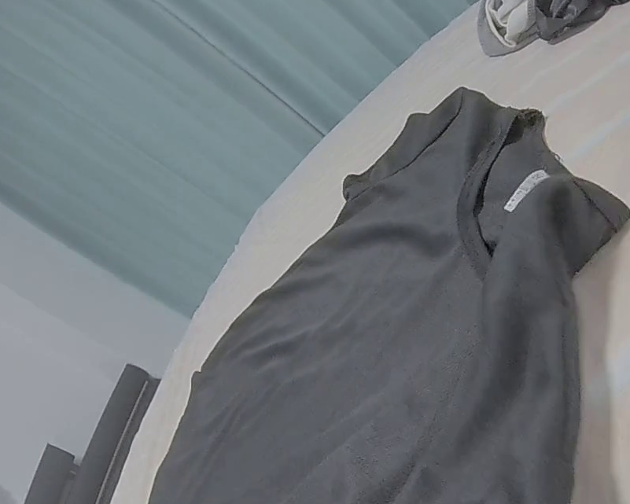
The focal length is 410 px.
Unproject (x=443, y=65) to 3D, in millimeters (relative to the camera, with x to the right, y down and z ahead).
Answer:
(205, -340, 708)

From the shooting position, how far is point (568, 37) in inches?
13.56

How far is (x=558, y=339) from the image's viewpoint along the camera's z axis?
115 millimetres

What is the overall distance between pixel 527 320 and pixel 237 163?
2.084 meters

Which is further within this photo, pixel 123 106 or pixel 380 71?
pixel 123 106

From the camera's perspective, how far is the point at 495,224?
0.223m

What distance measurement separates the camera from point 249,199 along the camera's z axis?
2.227m

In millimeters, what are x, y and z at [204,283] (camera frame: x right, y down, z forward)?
(-715, 180, 2740)

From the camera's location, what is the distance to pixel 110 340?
8.372 ft

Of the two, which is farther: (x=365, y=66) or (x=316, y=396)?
(x=365, y=66)

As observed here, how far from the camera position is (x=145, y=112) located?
204.0 centimetres

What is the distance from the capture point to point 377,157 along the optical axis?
59.5 centimetres

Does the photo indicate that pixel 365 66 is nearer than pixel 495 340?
No

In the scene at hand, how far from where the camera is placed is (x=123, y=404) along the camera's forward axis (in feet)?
7.592

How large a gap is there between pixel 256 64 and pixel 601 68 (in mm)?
1710

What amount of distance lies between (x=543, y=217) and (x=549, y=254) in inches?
0.59

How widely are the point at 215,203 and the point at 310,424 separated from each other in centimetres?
214.4

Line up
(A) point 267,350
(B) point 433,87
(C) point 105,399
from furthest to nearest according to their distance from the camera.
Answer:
(C) point 105,399
(B) point 433,87
(A) point 267,350

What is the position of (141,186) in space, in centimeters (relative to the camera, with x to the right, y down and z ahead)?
(-94.4, -37.8, 232.7)

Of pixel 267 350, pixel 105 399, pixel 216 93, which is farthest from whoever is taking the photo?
pixel 105 399

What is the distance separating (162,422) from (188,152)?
62.77 inches

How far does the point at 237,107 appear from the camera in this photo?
75.59 inches

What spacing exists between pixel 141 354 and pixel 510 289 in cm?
281.8
